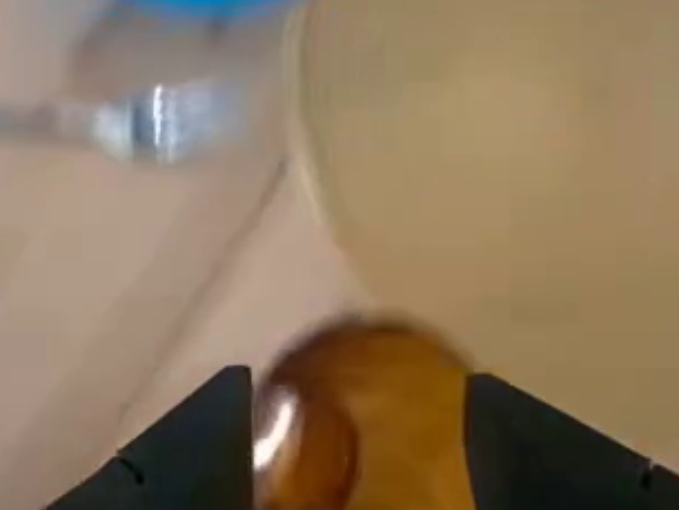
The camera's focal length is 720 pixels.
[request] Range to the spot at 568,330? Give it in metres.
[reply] 0.371 m
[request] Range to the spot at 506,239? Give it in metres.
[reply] 0.372 m
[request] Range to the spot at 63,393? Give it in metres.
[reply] 0.295 m
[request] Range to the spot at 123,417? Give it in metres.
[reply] 0.300 m
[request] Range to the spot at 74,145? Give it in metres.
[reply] 0.319 m
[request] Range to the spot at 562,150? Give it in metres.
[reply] 0.394 m
